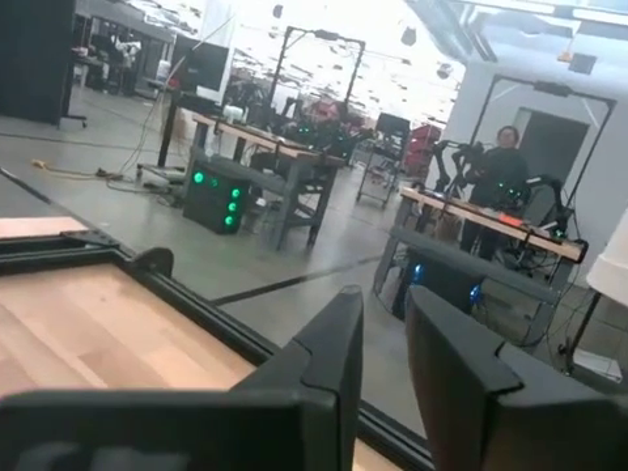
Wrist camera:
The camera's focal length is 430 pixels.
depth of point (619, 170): 3.11 metres
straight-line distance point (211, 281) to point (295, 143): 1.49 metres
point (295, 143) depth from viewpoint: 3.55 metres
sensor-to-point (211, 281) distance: 2.59 metres
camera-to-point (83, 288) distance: 0.57 metres
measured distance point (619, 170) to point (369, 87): 2.60 metres
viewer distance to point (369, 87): 4.66 metres
